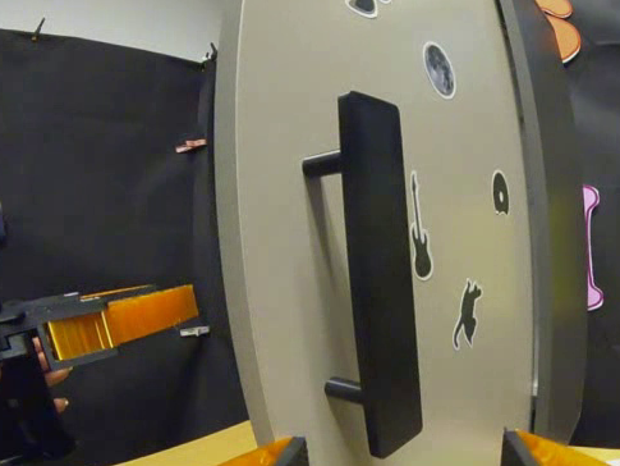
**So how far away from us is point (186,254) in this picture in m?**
0.65 m

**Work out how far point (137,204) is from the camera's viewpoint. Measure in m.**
0.63 m

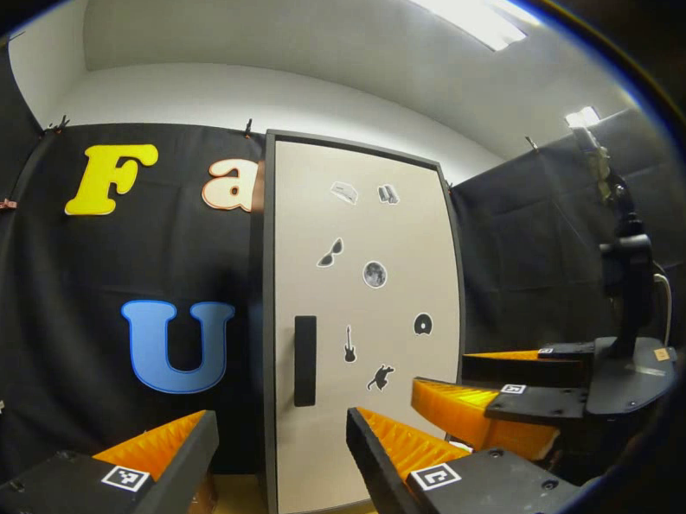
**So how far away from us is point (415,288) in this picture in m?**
0.47 m

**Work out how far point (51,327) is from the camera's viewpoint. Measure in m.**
0.43 m

